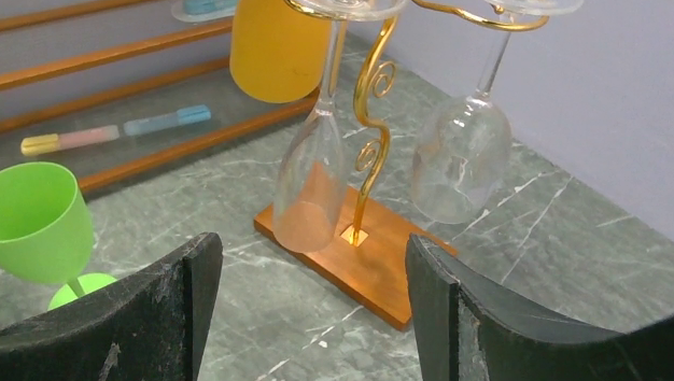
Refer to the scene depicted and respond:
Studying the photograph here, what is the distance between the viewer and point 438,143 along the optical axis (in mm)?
343

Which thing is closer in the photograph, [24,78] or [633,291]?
[24,78]

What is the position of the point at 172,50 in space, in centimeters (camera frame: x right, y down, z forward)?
(-25.9, -22.1, 72.7)

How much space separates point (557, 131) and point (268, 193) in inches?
16.67

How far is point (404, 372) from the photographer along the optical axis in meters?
0.46

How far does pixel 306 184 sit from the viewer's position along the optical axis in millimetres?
357

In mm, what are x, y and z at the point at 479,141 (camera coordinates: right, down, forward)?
(100, -35, 329)

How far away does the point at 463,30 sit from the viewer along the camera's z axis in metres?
0.73

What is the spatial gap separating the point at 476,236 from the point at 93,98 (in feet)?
1.89

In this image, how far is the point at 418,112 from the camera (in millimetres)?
754

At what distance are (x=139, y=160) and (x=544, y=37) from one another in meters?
0.57

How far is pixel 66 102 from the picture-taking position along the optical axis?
665 mm

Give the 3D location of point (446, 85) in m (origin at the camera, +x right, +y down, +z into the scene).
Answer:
(0.186, -0.180, 0.800)

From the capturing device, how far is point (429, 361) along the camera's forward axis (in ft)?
0.38

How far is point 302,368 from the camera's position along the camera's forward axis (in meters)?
0.45

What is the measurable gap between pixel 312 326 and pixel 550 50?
0.48 meters

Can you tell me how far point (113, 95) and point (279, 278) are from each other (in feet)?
1.32

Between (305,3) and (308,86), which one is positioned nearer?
(305,3)

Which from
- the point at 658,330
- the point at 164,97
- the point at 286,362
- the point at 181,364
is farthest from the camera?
the point at 164,97

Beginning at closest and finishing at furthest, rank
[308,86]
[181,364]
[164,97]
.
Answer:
[181,364] < [308,86] < [164,97]

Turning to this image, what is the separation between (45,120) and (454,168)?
23.28 inches

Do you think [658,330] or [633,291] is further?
[633,291]

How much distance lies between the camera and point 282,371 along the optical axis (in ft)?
1.48
